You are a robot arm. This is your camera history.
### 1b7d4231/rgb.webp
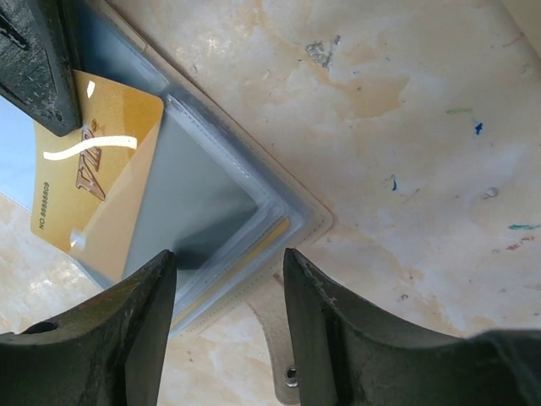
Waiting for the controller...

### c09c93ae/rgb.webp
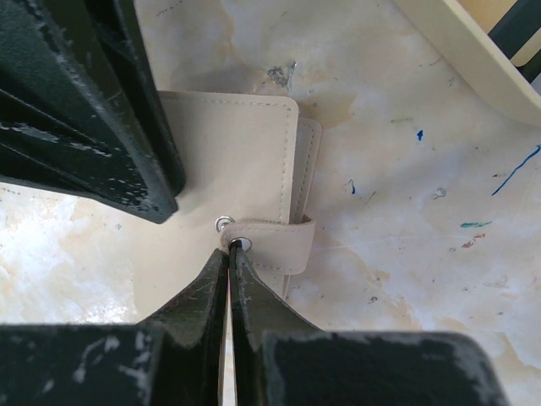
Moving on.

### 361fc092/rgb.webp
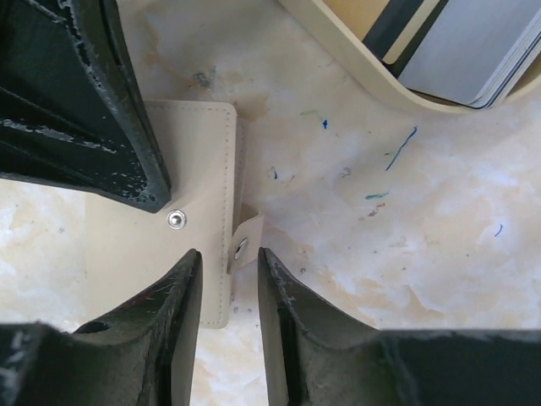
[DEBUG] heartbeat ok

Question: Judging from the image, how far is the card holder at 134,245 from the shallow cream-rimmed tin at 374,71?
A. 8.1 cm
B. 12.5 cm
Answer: B. 12.5 cm

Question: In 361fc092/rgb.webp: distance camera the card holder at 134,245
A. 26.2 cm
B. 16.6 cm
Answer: B. 16.6 cm

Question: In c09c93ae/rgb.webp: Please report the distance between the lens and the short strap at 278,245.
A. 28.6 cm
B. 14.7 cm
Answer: B. 14.7 cm

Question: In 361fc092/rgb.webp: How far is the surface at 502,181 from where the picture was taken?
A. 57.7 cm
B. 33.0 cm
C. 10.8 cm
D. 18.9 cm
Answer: D. 18.9 cm

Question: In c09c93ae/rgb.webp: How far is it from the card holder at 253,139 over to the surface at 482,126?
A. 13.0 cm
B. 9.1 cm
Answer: B. 9.1 cm

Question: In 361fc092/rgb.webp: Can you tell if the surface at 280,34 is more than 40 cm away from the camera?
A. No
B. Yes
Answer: A. No

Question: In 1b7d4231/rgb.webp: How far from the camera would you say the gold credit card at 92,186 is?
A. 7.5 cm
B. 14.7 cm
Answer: B. 14.7 cm

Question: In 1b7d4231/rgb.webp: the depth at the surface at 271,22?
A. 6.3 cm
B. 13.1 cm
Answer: B. 13.1 cm

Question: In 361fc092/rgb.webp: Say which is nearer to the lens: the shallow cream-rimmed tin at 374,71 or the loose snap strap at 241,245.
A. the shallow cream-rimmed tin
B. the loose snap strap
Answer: A. the shallow cream-rimmed tin

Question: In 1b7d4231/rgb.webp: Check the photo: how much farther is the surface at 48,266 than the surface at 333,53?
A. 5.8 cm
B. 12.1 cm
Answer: A. 5.8 cm

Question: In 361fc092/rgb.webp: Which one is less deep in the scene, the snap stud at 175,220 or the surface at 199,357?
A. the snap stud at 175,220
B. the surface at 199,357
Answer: A. the snap stud at 175,220

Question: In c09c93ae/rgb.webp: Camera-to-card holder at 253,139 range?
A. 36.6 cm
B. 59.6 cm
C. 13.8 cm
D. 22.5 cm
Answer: C. 13.8 cm

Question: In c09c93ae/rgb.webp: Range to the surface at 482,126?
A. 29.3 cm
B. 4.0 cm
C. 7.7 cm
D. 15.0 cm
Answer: D. 15.0 cm

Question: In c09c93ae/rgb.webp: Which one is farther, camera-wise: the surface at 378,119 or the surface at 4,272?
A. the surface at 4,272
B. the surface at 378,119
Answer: A. the surface at 4,272

